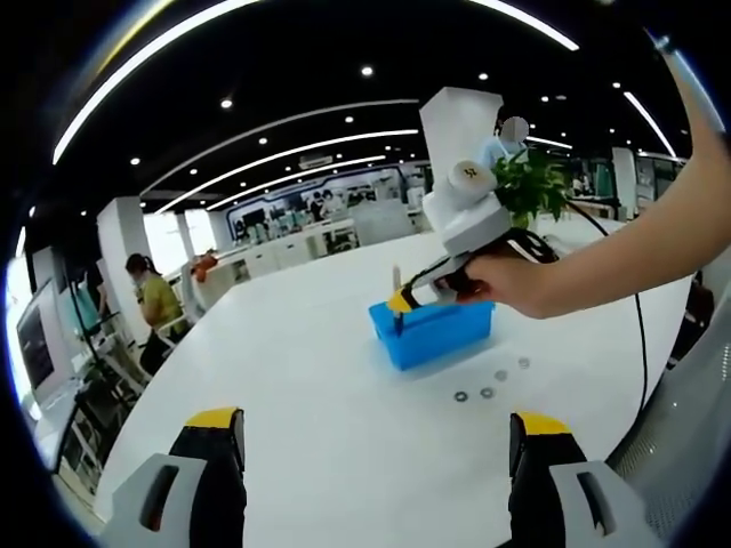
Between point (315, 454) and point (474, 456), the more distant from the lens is point (315, 454).
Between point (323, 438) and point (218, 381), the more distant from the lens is point (218, 381).
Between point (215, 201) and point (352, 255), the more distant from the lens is point (215, 201).
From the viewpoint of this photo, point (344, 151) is 461.6 centimeters away.
